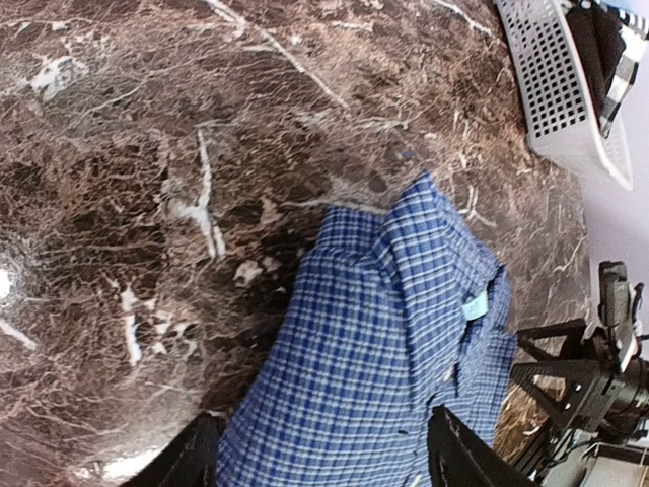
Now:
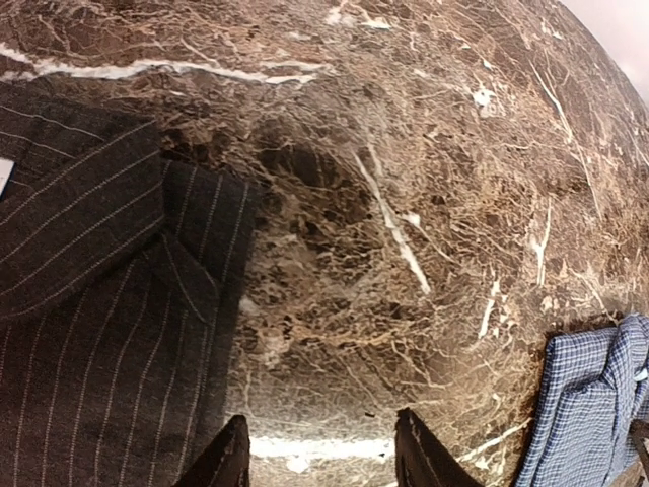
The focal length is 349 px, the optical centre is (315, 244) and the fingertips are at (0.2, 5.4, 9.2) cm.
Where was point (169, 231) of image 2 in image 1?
out of view
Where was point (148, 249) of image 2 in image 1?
out of view
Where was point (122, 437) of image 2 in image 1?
out of view
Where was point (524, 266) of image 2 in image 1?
[172, 247]
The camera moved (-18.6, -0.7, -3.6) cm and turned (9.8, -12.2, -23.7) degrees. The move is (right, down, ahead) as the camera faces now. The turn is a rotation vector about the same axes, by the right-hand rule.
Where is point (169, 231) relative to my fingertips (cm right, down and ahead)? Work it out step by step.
In image 1: out of view, so can't triangulate
Estimated depth ≈ 13.0 cm
Right of the camera ≈ -5.8 cm
Down from the camera ≈ -0.5 cm
From the fingertips = (right, down, depth) - fingertips = (-5.8, -0.5, 13.0) - (0.2, 5.4, 9.2) = (-6.0, -5.9, 3.8) cm
Would the fingertips close on that exact spot? no
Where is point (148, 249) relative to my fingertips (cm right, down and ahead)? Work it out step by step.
In image 1: out of view, so can't triangulate
Estimated depth ≈ 11.9 cm
Right of the camera ≈ -6.2 cm
Down from the camera ≈ 0.2 cm
From the fingertips = (right, down, depth) - fingertips = (-6.2, 0.2, 11.9) - (0.2, 5.4, 9.2) = (-6.4, -5.2, 2.7) cm
Would the fingertips close on that exact spot? no
